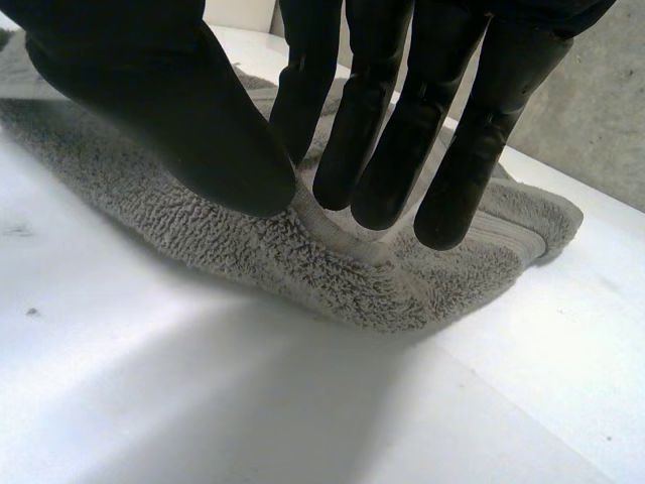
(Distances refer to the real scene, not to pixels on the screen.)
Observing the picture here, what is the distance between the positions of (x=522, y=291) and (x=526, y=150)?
1.529 ft

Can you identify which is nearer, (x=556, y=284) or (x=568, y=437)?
(x=568, y=437)

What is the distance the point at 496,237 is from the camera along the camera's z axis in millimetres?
267

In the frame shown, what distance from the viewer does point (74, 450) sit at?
4.60 inches

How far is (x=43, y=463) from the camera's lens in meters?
0.11

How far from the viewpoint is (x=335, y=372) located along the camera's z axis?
6.40 inches

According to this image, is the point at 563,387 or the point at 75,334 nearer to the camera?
the point at 75,334

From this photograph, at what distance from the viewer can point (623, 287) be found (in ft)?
1.03

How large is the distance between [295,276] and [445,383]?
3.24 inches

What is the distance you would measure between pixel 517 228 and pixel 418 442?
18.9 cm

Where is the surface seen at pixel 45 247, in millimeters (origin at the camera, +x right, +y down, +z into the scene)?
(-119, 4, 171)

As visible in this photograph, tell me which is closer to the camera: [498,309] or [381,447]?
[381,447]

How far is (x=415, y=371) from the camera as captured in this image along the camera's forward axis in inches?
6.95

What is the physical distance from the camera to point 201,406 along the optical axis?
137 mm

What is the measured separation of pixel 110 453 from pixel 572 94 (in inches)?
27.32

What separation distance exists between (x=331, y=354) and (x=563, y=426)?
11.2 cm

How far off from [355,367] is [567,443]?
0.10m

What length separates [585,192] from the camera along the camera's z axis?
565 mm

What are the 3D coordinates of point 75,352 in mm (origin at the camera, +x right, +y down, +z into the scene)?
(-86, 40, 139)

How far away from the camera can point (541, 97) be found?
606mm

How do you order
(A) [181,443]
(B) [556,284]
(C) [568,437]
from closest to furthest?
(A) [181,443]
(C) [568,437]
(B) [556,284]

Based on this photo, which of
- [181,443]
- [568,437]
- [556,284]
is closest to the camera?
[181,443]

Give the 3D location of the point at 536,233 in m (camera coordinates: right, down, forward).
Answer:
(0.158, -0.004, 0.287)
